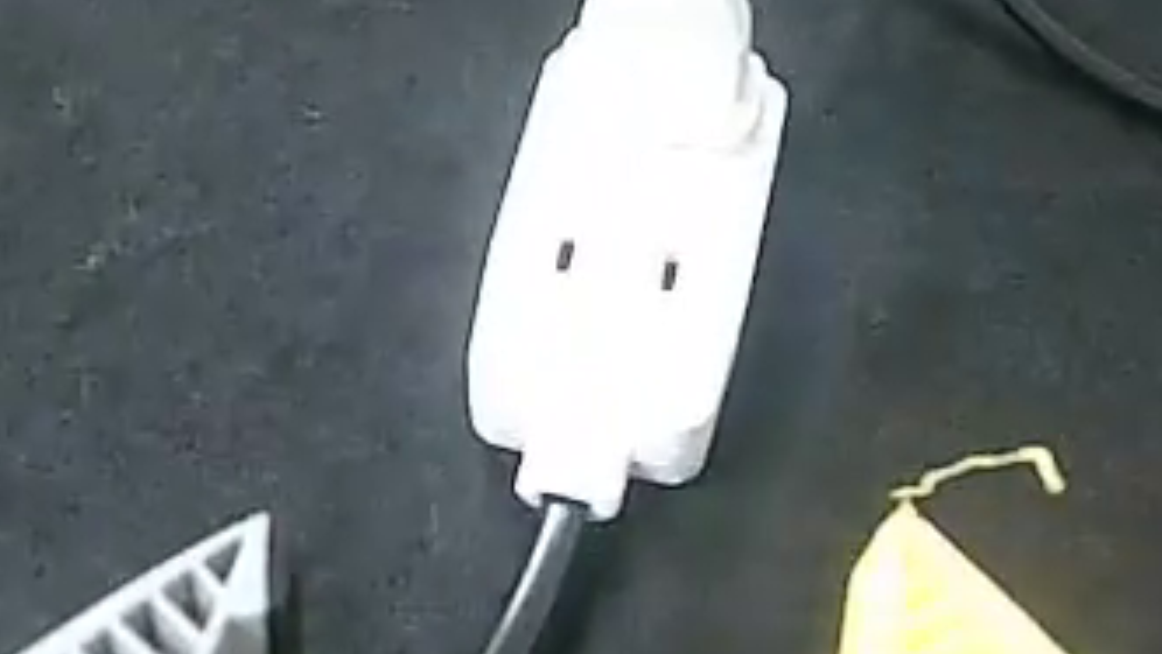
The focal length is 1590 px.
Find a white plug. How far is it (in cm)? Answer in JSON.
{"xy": [624, 250], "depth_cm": 17.5}
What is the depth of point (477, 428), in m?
0.18
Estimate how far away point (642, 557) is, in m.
0.18
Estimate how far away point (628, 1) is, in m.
0.17
